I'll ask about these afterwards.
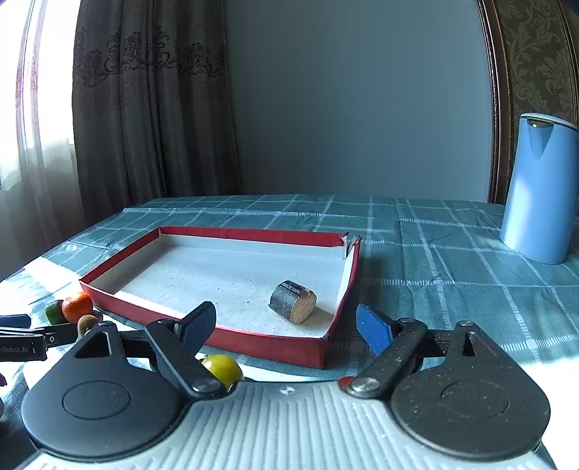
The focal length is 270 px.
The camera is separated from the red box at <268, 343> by 0.20 m.
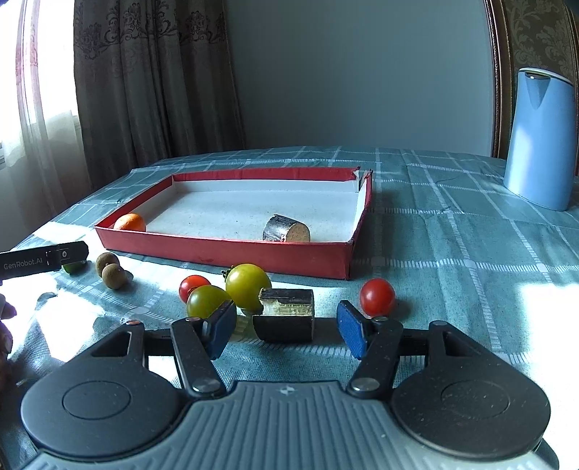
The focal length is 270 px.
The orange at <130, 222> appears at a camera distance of 0.29 m.
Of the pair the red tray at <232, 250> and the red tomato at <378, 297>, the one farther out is the red tray.
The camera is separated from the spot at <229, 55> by 1.18 m.
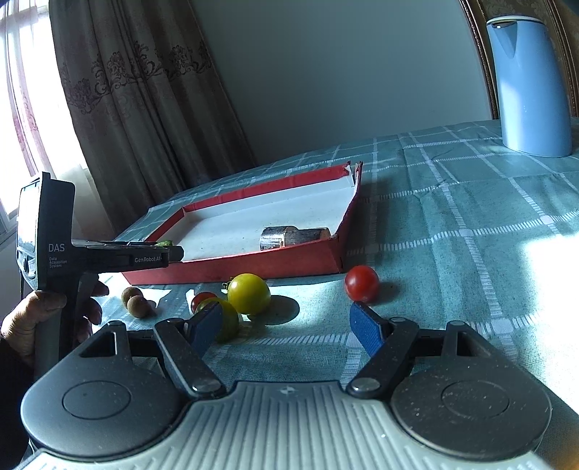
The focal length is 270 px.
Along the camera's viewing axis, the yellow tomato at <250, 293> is 0.20 m out.
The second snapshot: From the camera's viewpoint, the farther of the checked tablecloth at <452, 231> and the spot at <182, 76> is the spot at <182, 76>.
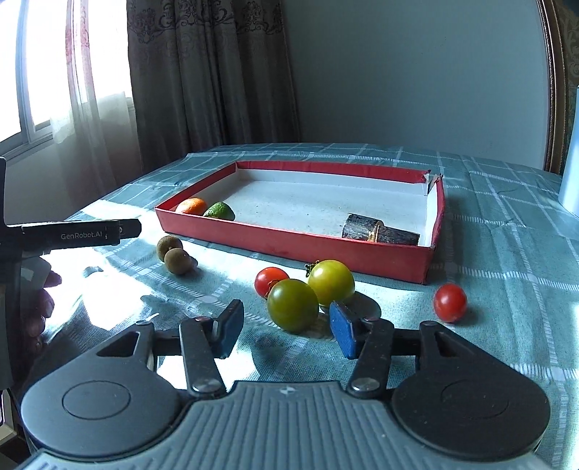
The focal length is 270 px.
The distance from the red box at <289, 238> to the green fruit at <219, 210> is 0.10 m.
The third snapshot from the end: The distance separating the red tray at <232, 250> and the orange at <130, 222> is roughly 0.16 m.
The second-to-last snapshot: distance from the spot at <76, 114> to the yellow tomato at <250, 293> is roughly 1.10 m
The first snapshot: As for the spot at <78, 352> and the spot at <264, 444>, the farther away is the spot at <78, 352>.
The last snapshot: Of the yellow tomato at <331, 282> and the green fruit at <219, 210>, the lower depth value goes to the yellow tomato.
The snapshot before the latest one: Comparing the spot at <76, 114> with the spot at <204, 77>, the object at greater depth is the spot at <204, 77>.
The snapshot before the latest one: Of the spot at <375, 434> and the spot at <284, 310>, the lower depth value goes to the spot at <375, 434>.
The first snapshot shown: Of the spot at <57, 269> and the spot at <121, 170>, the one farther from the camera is the spot at <121, 170>.
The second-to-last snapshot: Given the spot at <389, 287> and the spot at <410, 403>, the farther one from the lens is the spot at <389, 287>.
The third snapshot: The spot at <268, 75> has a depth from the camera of 1.16 m.
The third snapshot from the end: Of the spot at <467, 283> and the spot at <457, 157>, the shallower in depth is the spot at <467, 283>.
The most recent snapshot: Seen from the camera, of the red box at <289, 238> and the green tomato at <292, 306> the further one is the red box.
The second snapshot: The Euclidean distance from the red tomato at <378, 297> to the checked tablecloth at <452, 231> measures 0.15 m.
